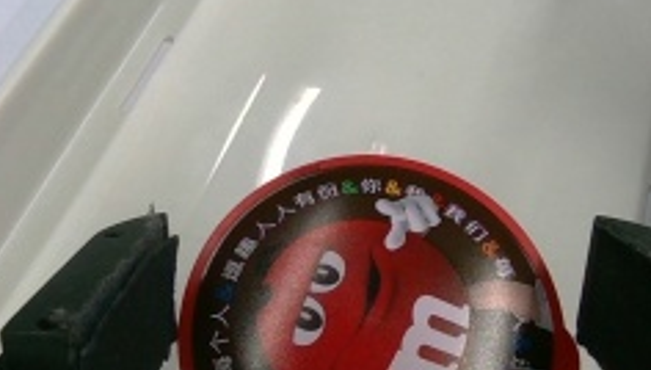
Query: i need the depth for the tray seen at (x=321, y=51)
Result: 22.2 cm
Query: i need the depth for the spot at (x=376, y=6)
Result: 23.1 cm
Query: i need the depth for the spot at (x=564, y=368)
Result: 8.3 cm
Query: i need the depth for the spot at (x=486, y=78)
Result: 21.4 cm
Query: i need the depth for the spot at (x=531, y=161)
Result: 19.8 cm
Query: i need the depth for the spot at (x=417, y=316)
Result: 9.7 cm
